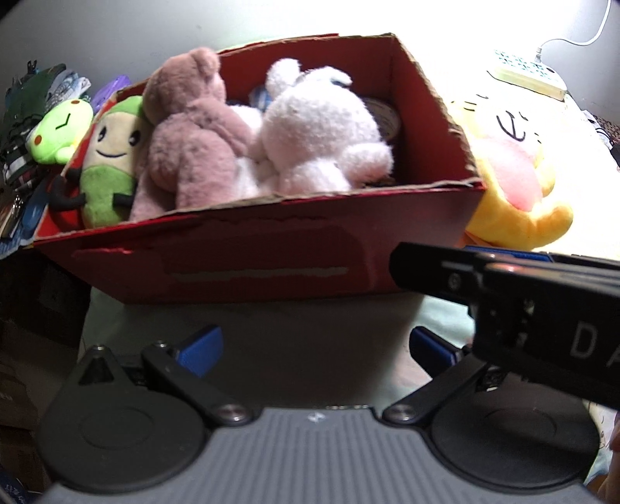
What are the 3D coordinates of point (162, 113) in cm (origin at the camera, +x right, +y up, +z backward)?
(-10.8, 10.0, -15.9)

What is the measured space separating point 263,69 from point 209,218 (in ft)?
0.61

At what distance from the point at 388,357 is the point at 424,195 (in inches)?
5.25

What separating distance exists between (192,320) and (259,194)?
127 mm

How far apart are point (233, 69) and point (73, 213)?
19.3 cm

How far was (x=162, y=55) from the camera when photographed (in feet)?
1.63

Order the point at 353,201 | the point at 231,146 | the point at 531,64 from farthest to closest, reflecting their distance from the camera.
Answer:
the point at 531,64
the point at 231,146
the point at 353,201

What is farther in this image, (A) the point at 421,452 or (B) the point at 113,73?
(B) the point at 113,73

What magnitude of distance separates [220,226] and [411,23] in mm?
632

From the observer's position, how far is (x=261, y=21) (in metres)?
0.46

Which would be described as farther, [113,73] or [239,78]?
[113,73]

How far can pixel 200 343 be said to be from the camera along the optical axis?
11.2 centimetres

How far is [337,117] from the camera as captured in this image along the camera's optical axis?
16.0cm

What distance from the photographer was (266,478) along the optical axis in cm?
3.9

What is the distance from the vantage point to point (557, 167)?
0.879ft

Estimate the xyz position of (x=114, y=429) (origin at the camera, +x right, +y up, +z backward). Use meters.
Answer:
(-0.043, -0.036, -0.041)

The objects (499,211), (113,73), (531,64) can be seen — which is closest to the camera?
(499,211)

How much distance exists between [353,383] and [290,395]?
47mm

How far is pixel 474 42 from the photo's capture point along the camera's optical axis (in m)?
0.44

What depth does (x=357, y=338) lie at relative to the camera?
0.21m

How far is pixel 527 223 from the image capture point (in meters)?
0.19

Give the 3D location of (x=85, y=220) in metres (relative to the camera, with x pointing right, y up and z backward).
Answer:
(-0.190, 0.030, -0.175)

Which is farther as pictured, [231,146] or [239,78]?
[239,78]
